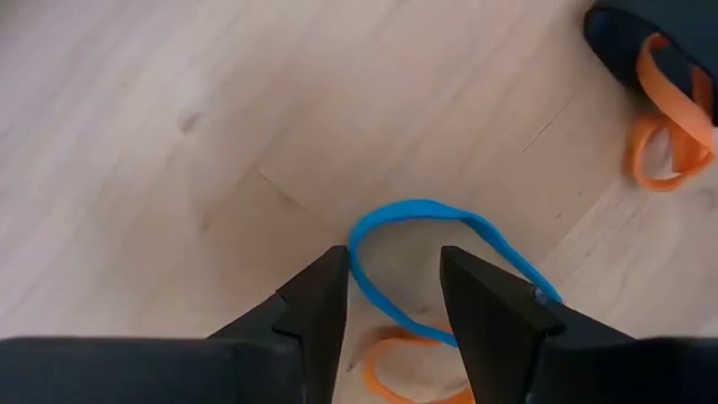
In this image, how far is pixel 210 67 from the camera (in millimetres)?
87

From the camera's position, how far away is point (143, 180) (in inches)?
3.53

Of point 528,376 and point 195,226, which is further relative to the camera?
point 195,226

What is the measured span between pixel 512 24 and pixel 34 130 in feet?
0.407

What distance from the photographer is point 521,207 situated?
11.9 centimetres

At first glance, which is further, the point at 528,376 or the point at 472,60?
the point at 472,60

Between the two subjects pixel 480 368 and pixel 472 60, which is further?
pixel 472 60

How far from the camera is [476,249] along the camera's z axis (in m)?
0.119

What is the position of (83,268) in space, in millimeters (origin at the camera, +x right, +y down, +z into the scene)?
(-71, 16, 92)

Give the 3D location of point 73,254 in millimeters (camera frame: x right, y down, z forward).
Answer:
(-72, 12, 90)

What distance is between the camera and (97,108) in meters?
0.083

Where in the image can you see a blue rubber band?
[432,242]

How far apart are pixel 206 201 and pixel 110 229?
2.4 cm

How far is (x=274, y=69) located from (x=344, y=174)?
3.3cm

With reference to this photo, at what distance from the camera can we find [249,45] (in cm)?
8.8

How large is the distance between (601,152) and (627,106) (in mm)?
17

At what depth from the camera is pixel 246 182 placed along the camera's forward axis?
0.096m

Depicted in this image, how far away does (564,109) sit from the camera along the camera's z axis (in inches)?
4.48
